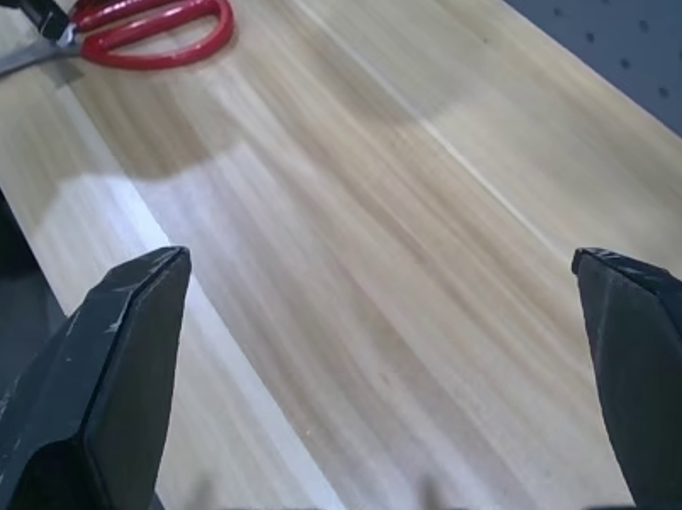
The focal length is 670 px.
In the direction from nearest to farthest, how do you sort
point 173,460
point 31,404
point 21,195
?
point 31,404 < point 173,460 < point 21,195

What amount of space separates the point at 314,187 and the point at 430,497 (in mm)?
144

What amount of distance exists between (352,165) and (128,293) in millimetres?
222

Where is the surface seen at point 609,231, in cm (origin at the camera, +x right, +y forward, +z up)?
(11.7, 29.4, 1.1)

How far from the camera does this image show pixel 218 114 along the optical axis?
337 mm

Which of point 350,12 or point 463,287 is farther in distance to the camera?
point 350,12

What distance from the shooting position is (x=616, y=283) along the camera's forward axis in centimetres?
10.8

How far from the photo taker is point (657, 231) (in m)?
0.29

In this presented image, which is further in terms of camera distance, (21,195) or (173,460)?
(21,195)

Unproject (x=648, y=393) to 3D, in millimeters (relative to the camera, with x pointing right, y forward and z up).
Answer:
(44, 97, -20)

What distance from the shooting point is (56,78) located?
353 millimetres

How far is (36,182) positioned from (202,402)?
0.14 meters

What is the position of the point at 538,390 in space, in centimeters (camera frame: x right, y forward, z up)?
(7.4, 25.6, -5.1)

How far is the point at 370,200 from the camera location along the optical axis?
0.31 metres

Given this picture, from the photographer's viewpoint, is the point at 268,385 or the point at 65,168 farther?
the point at 65,168

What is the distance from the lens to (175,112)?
1.106 feet

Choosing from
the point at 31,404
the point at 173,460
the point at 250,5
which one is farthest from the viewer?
the point at 250,5

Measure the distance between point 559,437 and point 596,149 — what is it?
0.470 feet

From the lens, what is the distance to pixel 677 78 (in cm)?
30.5

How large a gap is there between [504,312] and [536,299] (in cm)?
1.5

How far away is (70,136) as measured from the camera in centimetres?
32.9

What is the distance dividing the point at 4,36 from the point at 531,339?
32.3 centimetres

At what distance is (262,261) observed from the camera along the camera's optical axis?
28.8 centimetres
